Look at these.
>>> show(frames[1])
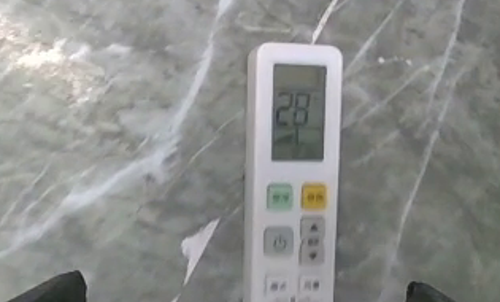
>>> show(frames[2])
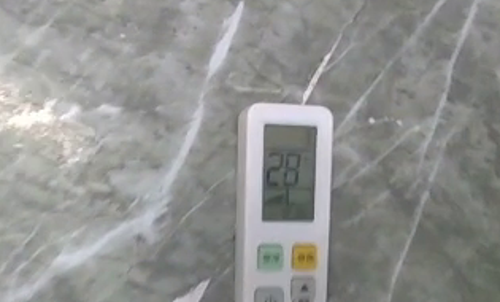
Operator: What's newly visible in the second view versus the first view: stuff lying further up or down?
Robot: up
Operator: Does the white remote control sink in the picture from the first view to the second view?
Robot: yes
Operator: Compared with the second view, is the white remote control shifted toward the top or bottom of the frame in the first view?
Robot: top
